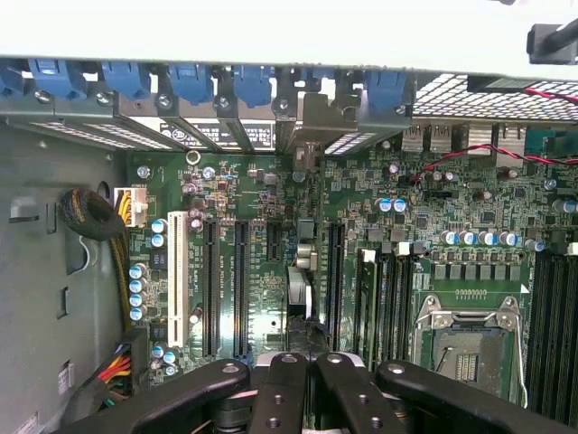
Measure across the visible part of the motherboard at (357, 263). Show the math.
Real size ≈ 27.7 cm
Edges: (130, 251), (535, 273)
Size in pixels = √((535 − 130)² + (273 − 251)²) = 406 px
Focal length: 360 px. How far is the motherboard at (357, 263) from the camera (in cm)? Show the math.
Distance from the camera = focal length × real size ÷ size in pixels = 360 × 27.7 ÷ 406 = 24.6 cm
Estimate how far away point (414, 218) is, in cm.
23.8
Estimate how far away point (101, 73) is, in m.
0.12
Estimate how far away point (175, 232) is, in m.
0.22
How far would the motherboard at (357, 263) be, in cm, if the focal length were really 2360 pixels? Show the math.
Distance from the camera = focal length × real size ÷ size in pixels = 2360 × 27.7 ÷ 406 = 161.0 cm
